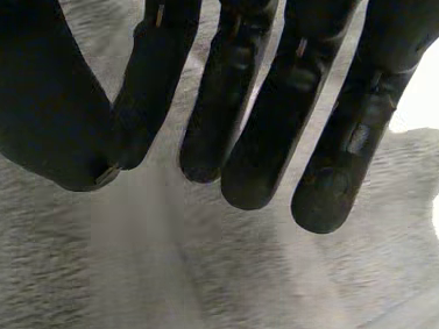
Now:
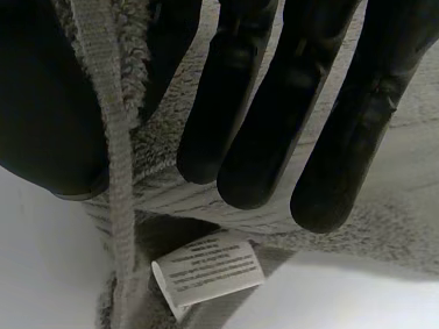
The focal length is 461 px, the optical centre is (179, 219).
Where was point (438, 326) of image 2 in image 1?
out of view
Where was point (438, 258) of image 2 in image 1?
out of view
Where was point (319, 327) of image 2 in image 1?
out of view
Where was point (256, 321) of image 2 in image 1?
out of view
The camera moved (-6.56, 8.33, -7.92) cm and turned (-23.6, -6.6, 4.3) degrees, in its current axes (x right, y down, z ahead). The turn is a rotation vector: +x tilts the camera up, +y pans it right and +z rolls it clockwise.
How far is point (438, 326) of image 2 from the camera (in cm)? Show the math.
Match in image 1: out of view, so can't triangulate
Depth by eye ≈ 24.5 cm
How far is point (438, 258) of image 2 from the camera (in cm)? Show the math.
Match in image 1: out of view, so can't triangulate
Depth by eye ≈ 23.7 cm
